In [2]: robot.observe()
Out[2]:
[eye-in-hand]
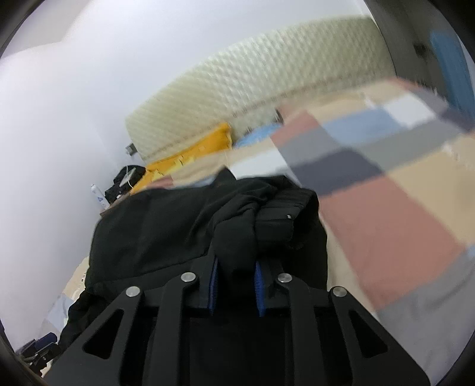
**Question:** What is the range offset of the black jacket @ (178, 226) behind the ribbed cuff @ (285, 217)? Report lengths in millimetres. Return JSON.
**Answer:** {"answer_mm": 68}

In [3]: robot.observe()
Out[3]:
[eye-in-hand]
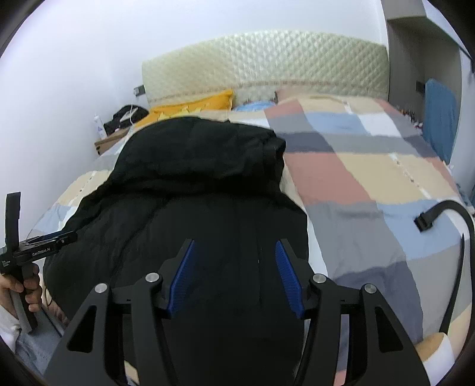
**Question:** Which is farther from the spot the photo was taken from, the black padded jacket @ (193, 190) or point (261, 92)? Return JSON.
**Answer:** {"answer": "point (261, 92)"}

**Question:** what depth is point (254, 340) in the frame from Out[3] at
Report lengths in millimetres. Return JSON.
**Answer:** {"answer_mm": 151}

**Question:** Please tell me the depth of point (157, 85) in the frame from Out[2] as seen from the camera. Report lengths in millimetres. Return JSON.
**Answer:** {"answer_mm": 946}

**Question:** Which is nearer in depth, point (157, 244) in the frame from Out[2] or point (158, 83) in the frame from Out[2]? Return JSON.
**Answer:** {"answer": "point (157, 244) in the frame from Out[2]"}

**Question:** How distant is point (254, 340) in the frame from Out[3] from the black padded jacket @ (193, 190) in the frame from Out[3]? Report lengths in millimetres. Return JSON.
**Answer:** {"answer_mm": 289}

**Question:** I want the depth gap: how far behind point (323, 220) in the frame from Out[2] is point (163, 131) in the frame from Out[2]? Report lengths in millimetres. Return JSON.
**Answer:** {"answer_mm": 749}

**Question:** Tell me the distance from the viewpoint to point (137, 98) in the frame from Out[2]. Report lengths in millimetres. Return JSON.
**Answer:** {"answer_mm": 1012}

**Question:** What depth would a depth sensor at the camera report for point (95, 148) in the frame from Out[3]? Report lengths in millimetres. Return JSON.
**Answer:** {"answer_mm": 1174}

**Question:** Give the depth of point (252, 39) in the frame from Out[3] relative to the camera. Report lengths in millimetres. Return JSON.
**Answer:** {"answer_mm": 803}

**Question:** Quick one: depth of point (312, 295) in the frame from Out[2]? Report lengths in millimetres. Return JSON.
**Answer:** {"answer_mm": 69}

